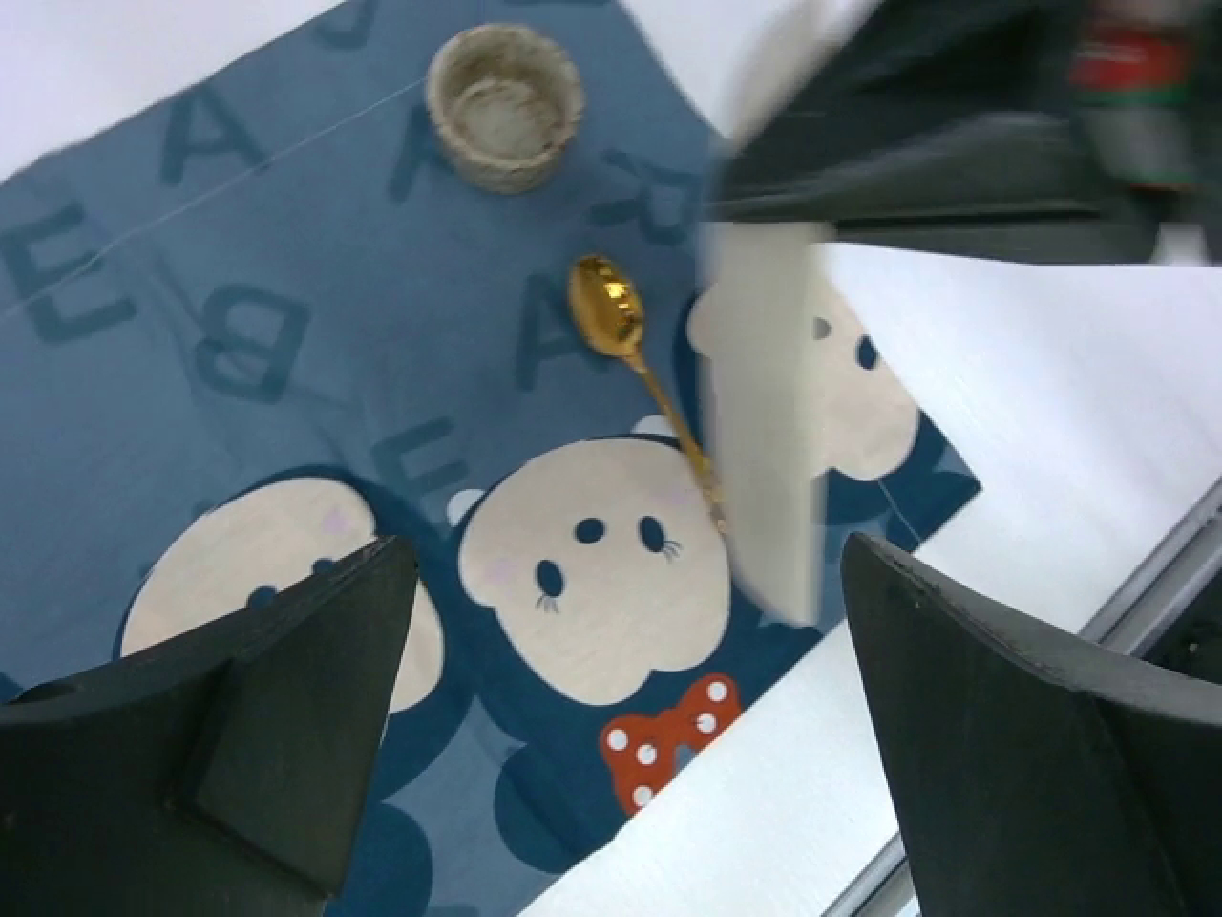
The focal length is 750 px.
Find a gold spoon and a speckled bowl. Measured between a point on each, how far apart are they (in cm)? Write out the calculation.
Gold spoon: pixel (604, 300), depth ≈ 37.3 cm
Speckled bowl: pixel (503, 86), depth ≈ 38.4 cm
Offset in the image plane ≈ 12.5 cm
Depth offset = 38.4 - 37.3 = 1.1 cm
Total distance = √(offset in the image plane² + depth offset²) = √(12.5² + 1.1²) = 12.5 cm
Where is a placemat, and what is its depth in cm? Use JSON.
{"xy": [287, 344], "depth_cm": 35.6}
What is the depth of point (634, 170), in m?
0.400
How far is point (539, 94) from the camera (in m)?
0.383
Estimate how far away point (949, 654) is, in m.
0.099
